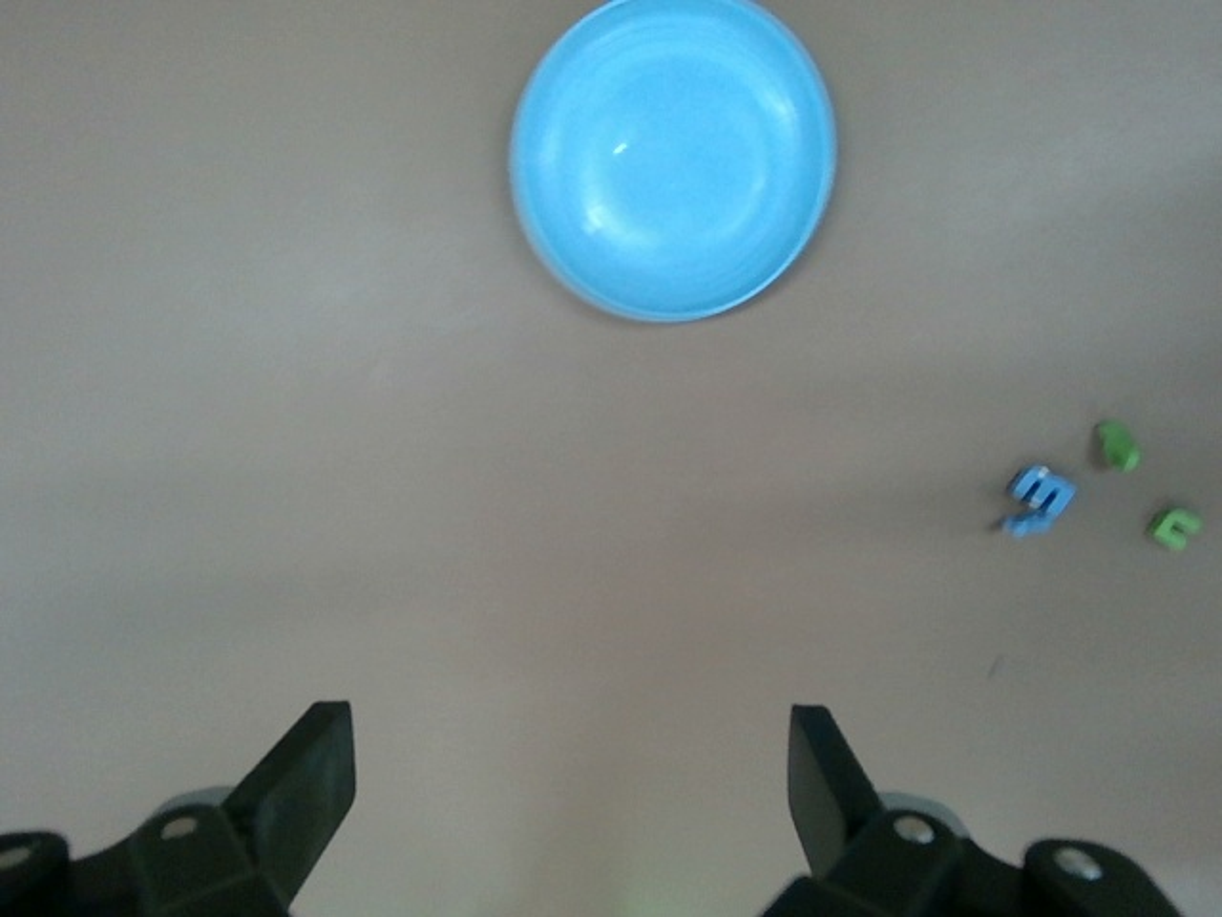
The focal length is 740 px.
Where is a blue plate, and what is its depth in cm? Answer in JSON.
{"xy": [673, 151], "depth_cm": 48.1}
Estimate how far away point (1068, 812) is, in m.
0.56
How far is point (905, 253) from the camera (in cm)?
49.0
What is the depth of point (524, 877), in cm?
60.2
